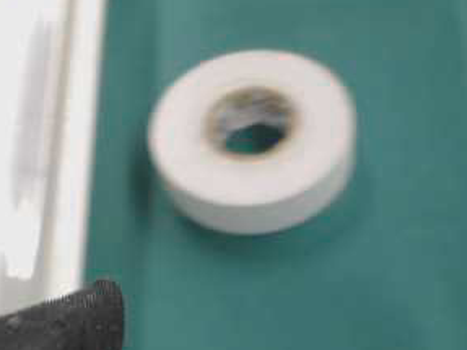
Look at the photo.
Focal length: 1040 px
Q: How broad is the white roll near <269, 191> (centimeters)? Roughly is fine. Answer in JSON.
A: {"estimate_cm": 8}
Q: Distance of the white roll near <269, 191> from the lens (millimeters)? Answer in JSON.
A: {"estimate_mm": 371}
